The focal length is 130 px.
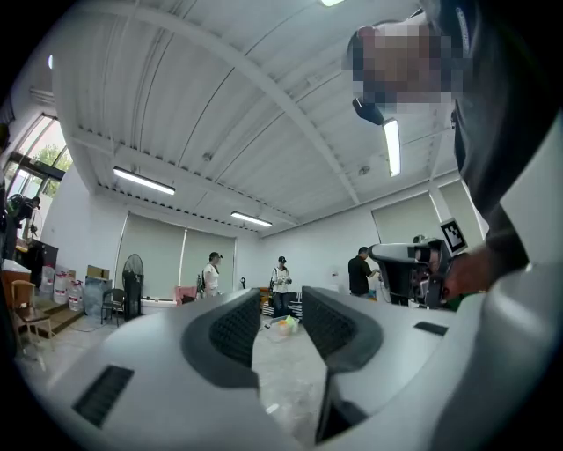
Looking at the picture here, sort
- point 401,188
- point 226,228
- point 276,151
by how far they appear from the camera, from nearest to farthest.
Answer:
point 276,151
point 401,188
point 226,228

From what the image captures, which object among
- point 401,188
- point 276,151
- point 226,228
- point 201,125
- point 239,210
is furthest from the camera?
point 226,228

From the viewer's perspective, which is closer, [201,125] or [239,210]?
[201,125]

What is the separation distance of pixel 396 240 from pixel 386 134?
2.539 m

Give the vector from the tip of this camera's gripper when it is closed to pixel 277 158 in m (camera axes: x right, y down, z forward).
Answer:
(-0.084, -1.100, 1.846)

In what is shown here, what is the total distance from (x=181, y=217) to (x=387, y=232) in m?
5.541

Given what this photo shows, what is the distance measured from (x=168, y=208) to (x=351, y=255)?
5104 millimetres

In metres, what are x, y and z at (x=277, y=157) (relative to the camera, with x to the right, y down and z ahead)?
(-0.075, -1.052, 1.938)

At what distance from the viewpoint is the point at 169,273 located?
2895 millimetres

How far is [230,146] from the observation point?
5.501 ft

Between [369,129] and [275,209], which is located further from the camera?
[275,209]

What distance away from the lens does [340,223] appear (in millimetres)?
3433

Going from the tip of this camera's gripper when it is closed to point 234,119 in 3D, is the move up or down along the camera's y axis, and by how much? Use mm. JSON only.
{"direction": "up", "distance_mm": 1331}

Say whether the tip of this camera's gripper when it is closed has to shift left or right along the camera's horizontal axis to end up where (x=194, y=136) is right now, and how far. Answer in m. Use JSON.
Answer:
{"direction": "left", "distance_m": 1.199}

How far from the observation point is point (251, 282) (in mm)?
4565

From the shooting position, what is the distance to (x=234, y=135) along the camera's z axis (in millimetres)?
1519

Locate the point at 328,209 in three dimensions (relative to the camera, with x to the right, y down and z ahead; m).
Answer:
(1.282, -0.429, 3.557)

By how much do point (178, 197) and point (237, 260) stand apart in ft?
9.034

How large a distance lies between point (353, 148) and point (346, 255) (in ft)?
8.033

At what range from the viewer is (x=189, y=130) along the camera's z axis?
1.324 meters

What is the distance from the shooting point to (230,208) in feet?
11.122

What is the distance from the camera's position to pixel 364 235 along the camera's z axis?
2.967 m

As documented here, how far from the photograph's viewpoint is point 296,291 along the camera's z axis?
147.29 inches

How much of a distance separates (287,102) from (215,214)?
3440 mm

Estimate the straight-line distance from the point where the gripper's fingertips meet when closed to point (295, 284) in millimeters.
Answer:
4154

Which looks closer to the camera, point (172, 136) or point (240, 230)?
point (172, 136)

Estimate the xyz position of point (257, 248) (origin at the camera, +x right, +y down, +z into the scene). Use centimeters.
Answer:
(-100.9, 97.6, 523.3)
